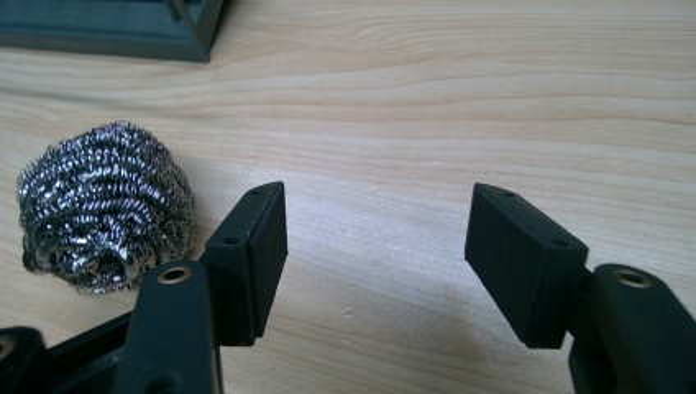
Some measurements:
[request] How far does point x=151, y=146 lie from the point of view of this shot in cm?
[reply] 13.3
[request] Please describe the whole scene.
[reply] A black two-fingered gripper is held open above a surface with a pale wood grain. A shiny, coiled metal scourer sits on the left, and part of a dark tray-like object shows in the top left corner.
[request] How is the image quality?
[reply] Slightly soft, but clear enough
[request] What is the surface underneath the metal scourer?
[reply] The scourer is resting on a light wood-grain surface.
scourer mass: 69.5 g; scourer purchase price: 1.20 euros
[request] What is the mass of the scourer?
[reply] The scourer has a mass of 69.5 g.
